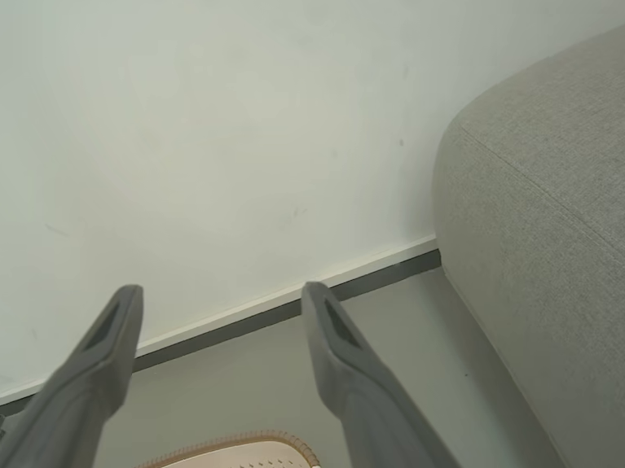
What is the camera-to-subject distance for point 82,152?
538 mm

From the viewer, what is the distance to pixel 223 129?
55.9 centimetres

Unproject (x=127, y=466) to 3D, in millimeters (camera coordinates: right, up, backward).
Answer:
(-312, -401, -624)

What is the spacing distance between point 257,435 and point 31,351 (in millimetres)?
568

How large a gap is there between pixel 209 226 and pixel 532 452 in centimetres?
51.0

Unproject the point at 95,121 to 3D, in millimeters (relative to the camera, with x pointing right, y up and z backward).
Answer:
(-299, 159, -521)

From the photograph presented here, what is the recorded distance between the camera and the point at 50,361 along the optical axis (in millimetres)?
726

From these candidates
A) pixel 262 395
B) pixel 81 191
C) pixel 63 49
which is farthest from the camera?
pixel 262 395

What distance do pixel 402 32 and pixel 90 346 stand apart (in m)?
0.56

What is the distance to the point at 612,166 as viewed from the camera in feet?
1.03

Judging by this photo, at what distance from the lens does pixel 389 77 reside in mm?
562

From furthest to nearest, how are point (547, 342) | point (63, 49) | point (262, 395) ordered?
1. point (262, 395)
2. point (63, 49)
3. point (547, 342)

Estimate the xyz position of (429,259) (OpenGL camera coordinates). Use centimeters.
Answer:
(19.3, -4.4, -72.7)

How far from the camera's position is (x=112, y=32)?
1.548 ft

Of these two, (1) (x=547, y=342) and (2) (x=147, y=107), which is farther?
(2) (x=147, y=107)

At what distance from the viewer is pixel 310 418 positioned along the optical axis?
598 mm

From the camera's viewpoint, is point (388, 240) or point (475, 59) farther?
point (388, 240)

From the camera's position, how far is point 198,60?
50.7cm

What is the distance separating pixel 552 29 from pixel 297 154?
352 millimetres

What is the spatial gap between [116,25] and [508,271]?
507 millimetres

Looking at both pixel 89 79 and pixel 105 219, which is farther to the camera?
pixel 105 219

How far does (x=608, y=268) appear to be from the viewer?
0.28m

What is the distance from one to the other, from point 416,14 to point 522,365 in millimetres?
415
